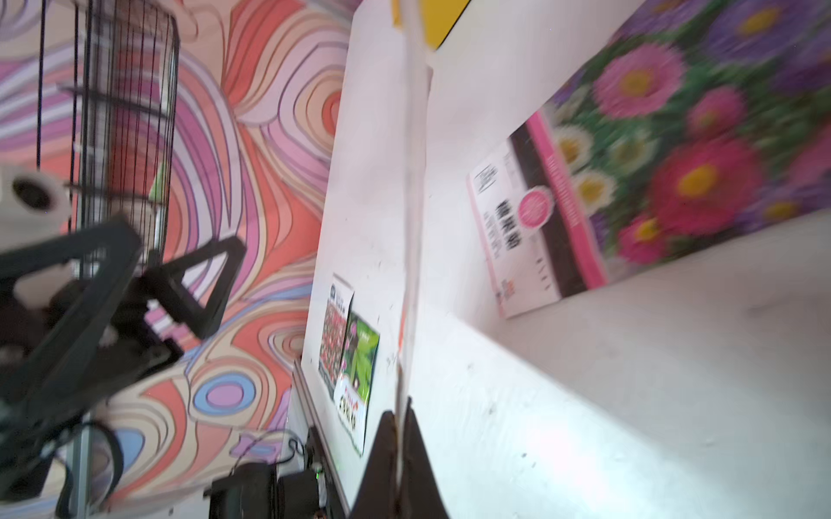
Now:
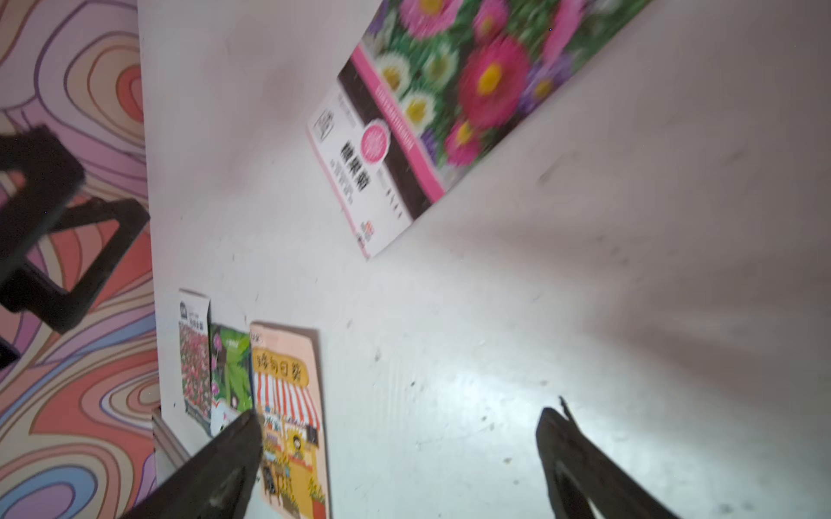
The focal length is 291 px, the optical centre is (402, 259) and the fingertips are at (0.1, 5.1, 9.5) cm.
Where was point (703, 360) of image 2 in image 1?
out of view
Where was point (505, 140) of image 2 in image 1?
[704, 252]
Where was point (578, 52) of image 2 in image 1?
out of view
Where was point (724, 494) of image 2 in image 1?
out of view
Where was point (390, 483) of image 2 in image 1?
out of view
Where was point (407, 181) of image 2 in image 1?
[563, 257]
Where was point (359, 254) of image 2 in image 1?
[495, 308]
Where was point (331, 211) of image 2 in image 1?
[475, 258]
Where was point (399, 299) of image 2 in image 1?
[528, 368]
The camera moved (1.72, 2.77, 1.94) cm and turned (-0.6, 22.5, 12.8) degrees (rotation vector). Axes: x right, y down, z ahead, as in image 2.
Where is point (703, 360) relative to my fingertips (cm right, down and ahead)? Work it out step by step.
Same point in image 1: out of view, so can't triangulate
Depth ≈ 10.4 cm
Right of the camera ≈ 10.8 cm
Down from the camera ≈ 3.4 cm
Offset = (right, down, depth) - fingertips = (10.8, 3.4, 10.4) - (0.1, 5.1, 9.5) = (10.7, -1.7, 0.9) cm
Would the fingertips close on that exact spot? no
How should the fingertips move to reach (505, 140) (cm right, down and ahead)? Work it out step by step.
Same point in image 1: (704, 252)
Lens distortion: small, but non-square pixels can throw off triangulation
Depth ≈ 14.1 cm
Right of the camera ≈ 5.0 cm
Down from the camera ≈ -5.4 cm
Offset = (right, down, depth) - fingertips = (5.0, -5.4, 14.1) - (0.1, 5.1, 9.5) = (4.9, -10.5, 4.6) cm
Would the fingertips close on that exact spot? no
